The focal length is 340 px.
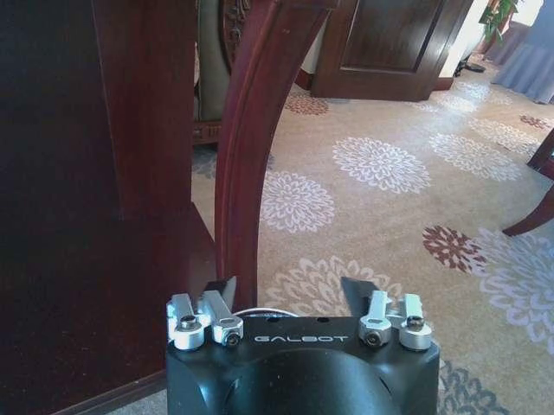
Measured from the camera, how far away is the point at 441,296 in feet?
3.113

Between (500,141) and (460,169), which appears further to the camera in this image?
(500,141)

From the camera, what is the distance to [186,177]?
2.869ft

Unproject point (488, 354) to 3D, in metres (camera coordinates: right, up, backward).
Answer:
(0.531, -0.359, -0.829)

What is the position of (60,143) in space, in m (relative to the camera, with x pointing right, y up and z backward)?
(-0.429, 0.132, -0.675)

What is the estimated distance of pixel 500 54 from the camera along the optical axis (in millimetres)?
3458

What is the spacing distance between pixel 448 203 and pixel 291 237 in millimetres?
707

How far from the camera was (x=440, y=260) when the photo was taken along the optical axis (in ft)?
3.475

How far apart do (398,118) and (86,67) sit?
66.64 inches

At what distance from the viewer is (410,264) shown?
3.365 ft

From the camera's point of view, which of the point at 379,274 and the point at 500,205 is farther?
the point at 500,205

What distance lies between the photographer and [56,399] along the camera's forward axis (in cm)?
54.4

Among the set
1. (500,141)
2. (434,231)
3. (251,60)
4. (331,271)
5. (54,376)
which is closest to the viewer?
(251,60)

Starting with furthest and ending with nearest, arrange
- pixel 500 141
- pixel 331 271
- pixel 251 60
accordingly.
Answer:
1. pixel 500 141
2. pixel 331 271
3. pixel 251 60

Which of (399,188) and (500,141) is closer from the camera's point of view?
(399,188)

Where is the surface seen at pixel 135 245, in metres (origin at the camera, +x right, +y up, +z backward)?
(-0.329, -0.085, -0.804)

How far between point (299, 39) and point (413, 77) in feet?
6.646

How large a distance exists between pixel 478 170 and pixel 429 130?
37.7cm

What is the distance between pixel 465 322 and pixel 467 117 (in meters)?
1.689

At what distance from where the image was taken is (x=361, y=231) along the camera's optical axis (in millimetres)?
1105

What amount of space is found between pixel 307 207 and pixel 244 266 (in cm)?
59.2

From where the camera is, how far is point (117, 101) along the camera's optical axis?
678 millimetres

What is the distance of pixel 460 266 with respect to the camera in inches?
41.52
